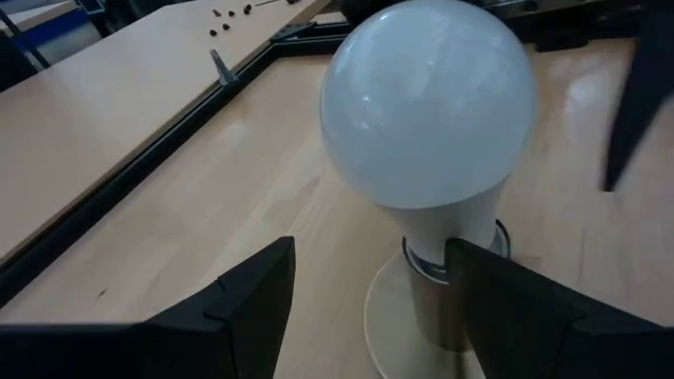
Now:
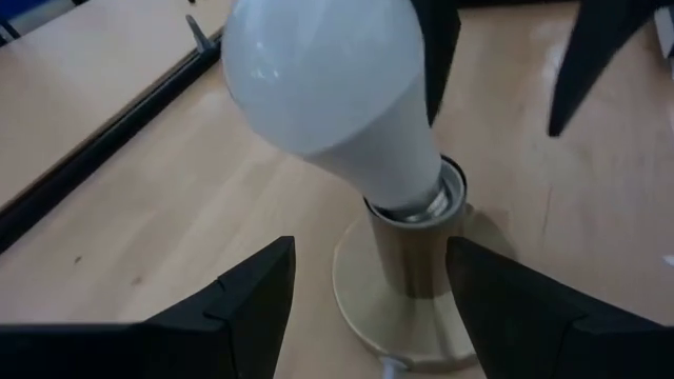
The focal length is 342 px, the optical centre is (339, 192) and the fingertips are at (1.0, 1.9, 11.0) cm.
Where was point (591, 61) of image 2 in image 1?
[639, 119]
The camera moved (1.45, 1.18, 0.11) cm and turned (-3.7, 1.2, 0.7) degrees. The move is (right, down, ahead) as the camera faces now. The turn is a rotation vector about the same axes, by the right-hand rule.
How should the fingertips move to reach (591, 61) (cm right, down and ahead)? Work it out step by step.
Same point in image 1: (639, 119)
Lens distortion: small
Without the rotation = (639, 119) rotated by (3.7, -1.2, -0.7) degrees = (630, 93)
Disparity in x = 630 − 591 = 39 px
Pixels from centre = 630 − 339 = 291 px
Depth = (focal length × move right − pixels from centre × move ahead) ÷ disparity = (342 × 1.45 − 291 × 0.11) ÷ 39 = (495.9 − 32.01) ÷ 39 = 463.89 ÷ 39 = 11.9 cm
Right of the camera = (x − centre x) × depth ÷ focal length = (591 − 339) × 11.9 ÷ 342 = 8.8 cm
Down from the camera = (y − centre y) × depth ÷ focal length = (61 − 192) × 11.9 ÷ 342 = -4.6 cm
From the fingertips = (right, down, depth) − fingertips = (8.8, -4.6, 11.9) − (1.0, 1.9, 11.0) = (7.8, -6.5, 0.9) cm
Between the fingers? no
